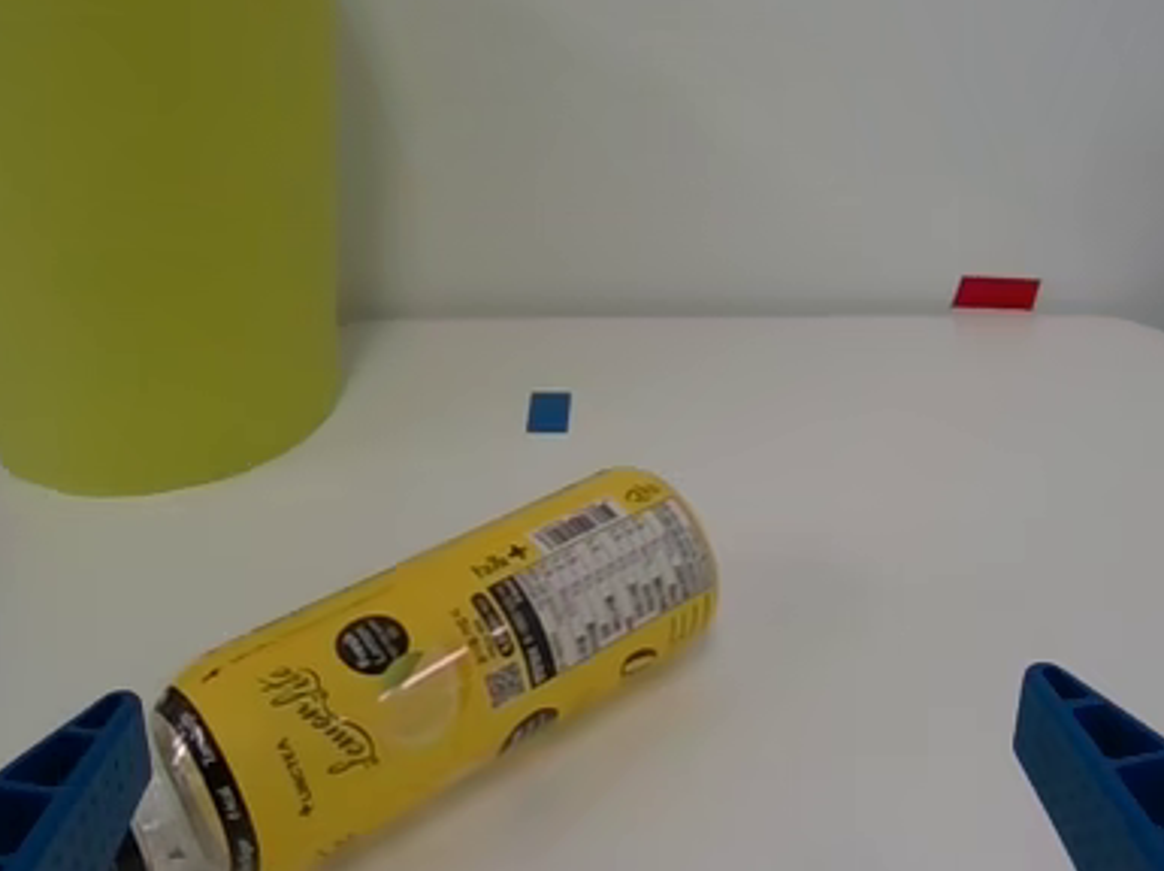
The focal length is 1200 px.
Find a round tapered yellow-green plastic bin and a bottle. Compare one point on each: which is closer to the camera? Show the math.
Round tapered yellow-green plastic bin: at (113, 164), depth: about 42.1 cm
Bottle: at (285, 748), depth: about 29.7 cm
Comparison: 29.7 < 42.1
Closer to the camera: bottle
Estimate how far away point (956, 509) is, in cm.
48.6
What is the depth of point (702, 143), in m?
0.61
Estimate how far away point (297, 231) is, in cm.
49.4
